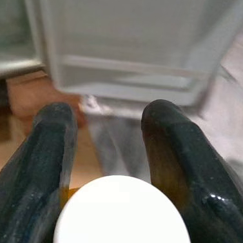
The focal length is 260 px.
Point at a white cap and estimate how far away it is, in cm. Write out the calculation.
Pixel: (122, 215)
Edges: (61, 214), (179, 214)
Apparent size = 179 − 61 = 118 px
Actual size ≈ 2.7 cm
Depth = focal length × actual size ÷ apparent size = 260 × 2.7 ÷ 118 = 5.9 cm
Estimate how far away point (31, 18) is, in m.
0.610
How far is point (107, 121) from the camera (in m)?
0.936
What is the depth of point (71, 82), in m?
0.643
